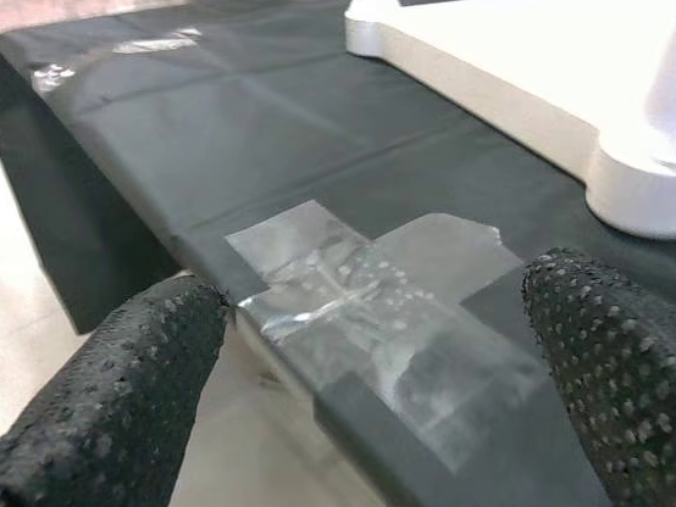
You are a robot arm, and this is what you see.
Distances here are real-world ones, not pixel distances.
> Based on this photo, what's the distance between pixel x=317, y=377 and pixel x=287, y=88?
I'd say 26.6 centimeters.
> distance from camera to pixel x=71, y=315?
It's 83.0 centimeters away.
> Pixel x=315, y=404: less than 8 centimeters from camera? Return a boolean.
false
